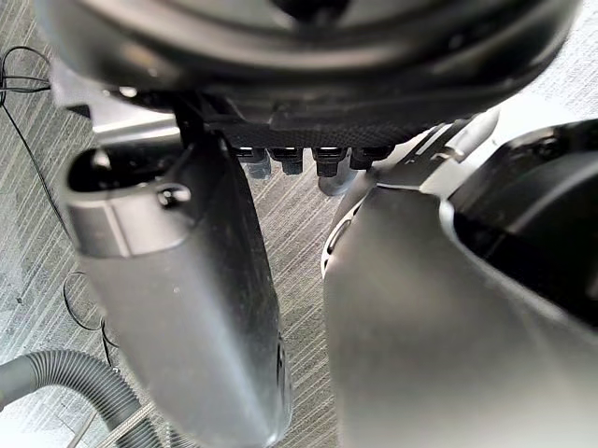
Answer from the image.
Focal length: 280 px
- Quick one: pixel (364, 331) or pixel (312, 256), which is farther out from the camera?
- Pixel (312, 256)
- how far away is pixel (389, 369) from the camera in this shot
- 7.7 cm
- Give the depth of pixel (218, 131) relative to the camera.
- 6.3 cm
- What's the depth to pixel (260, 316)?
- 6.2 cm
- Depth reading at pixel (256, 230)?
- 6.9 cm
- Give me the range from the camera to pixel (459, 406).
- 6.0 cm
